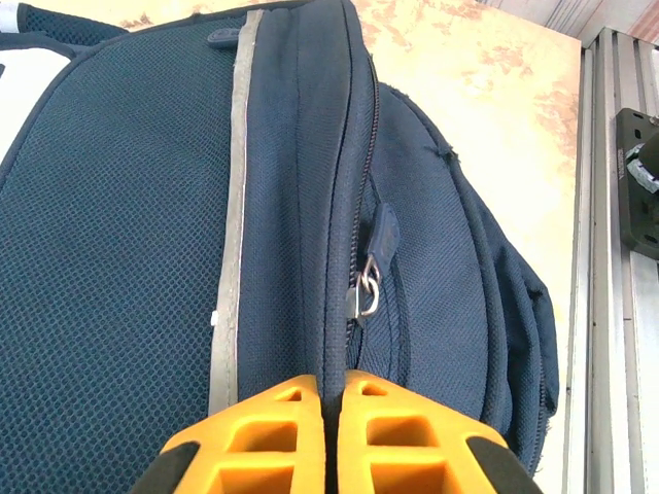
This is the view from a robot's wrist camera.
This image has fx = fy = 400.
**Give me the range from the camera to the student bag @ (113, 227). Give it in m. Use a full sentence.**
The student bag @ (113, 227) is at a depth of 0.144 metres.

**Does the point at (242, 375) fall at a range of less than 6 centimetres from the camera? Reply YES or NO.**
NO

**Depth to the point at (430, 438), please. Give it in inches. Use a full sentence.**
The point at (430, 438) has a depth from the camera of 2.6 inches.

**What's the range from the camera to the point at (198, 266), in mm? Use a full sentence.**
The point at (198, 266) has a depth from the camera of 135 millimetres.

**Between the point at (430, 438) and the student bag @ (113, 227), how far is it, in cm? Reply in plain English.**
Straight-line distance, the student bag @ (113, 227) to the point at (430, 438): 12.8 centimetres.

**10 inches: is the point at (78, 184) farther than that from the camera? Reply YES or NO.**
NO

